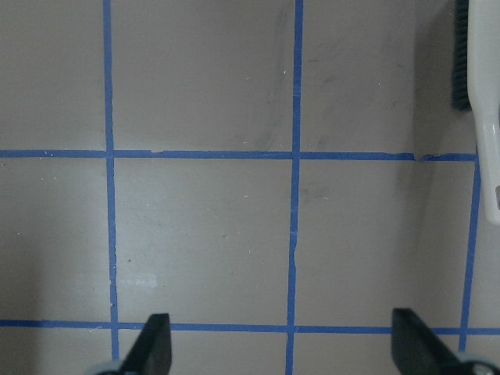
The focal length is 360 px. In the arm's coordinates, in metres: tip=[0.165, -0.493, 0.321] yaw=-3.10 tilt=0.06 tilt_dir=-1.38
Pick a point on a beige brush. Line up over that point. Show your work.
Beige brush: pixel (488, 117)
Going straight down, the gripper lands at: (265, 220)
Offset right in the image ≈ 0.255 m
Offset up in the image ≈ 0.120 m
Image right, in the arm's axes = (cos(yaw), sin(yaw)) = (cos(-3.10), sin(-3.10)) = (-0.999, -0.042)
Image up, in the arm's axes = (-sin(yaw), cos(yaw)) = (0.042, -0.999)
Move = offset right × image right + offset up × image up = 0.255 × (-0.999, -0.042) + 0.120 × (0.042, -0.999) = (-0.250, -0.131) m
Target = tip + move = (0.165, -0.493) + (-0.250, -0.131) = (-0.085, -0.624) m
Length of the move = √((-0.250)² + (-0.131)²) = 0.282 m
Lined up already (within 0.02 m)? 0.282 ≥ 0.02, so no
